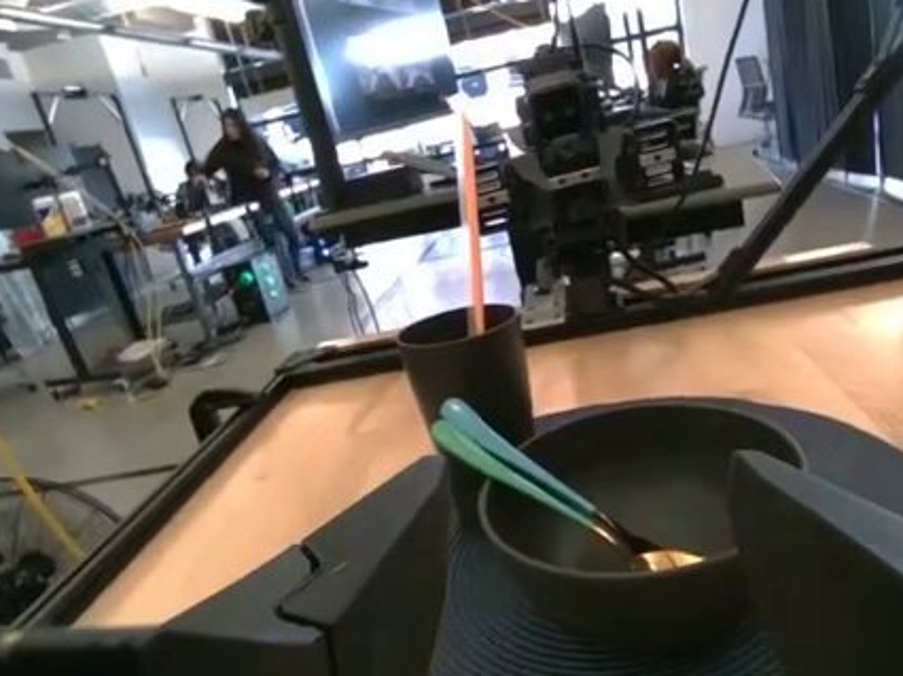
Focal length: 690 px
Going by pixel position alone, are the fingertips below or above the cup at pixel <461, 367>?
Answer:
below
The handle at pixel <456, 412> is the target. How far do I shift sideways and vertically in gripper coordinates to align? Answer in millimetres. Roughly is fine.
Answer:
45 mm to the left / 96 mm down
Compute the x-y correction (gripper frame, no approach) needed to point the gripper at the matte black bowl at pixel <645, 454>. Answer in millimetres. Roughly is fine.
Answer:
58 mm to the right / 127 mm down
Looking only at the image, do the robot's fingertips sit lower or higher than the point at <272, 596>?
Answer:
higher
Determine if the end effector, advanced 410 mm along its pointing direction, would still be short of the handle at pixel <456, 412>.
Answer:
no
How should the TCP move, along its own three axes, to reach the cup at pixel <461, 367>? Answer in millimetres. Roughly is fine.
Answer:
49 mm to the left / 98 mm down / 306 mm forward
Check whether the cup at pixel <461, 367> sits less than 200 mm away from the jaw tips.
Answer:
no
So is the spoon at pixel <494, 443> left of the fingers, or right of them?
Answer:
left
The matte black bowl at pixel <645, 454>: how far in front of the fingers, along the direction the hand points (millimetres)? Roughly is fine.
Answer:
246 mm
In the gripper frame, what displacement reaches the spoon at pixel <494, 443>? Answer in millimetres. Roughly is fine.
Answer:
25 mm to the left / 110 mm down / 226 mm forward
